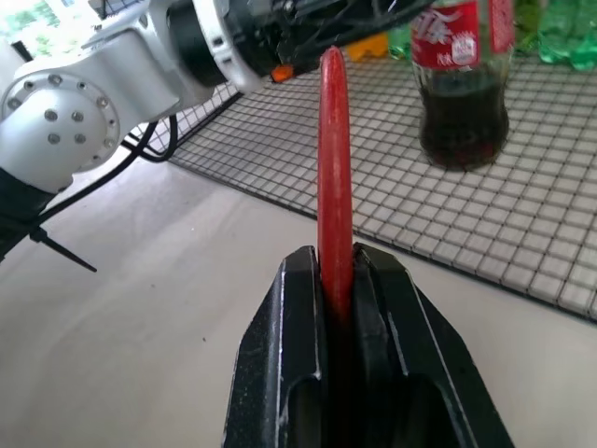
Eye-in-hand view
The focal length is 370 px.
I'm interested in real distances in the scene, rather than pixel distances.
distance from the spot at (300, 329) to the spot at (225, 289): 20 cm
range to the spot at (204, 286): 26 cm
the spot at (98, 281) camera distance: 30 cm
depth reading for the spot at (194, 291): 26 cm
camera depth of the spot at (225, 289): 25 cm
estimated depth of the spot at (300, 329): 6 cm
the spot at (169, 63) depth estimate: 20 cm
